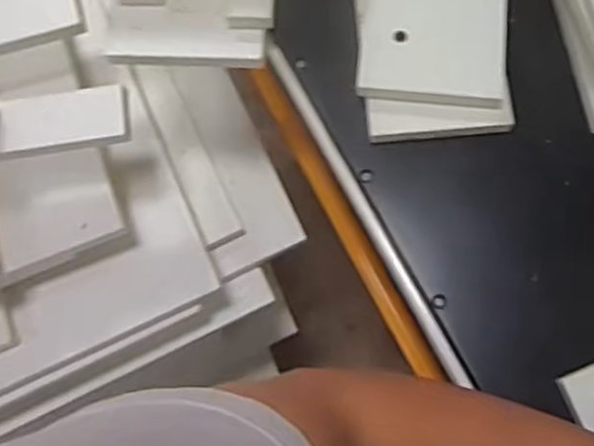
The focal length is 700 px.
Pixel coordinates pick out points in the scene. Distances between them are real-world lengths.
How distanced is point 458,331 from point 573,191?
0.16m

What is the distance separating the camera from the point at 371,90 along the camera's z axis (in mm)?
593

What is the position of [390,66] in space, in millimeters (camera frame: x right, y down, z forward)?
(81, -135, 591)

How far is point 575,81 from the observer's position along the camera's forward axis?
60.0cm

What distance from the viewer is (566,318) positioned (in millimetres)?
575

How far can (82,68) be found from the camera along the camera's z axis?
76.3 cm

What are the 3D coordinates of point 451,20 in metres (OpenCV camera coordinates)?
(0.136, -0.177, 0.591)

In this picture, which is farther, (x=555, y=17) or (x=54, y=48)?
(x=54, y=48)

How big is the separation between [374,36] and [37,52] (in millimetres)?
400

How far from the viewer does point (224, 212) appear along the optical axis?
2.617ft

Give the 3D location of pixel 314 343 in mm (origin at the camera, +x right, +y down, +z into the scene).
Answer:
(40, 245, 1451)

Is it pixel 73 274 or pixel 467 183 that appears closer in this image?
pixel 467 183

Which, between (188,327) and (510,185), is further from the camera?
(188,327)

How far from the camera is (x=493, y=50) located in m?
0.58

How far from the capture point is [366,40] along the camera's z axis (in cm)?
59.2

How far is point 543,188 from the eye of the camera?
587mm

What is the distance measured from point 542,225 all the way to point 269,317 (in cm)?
50.1

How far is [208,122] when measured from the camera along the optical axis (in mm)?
839

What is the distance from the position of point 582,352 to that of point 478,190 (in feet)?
0.53

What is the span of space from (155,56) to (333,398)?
14.93 inches

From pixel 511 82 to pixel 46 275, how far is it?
496 millimetres
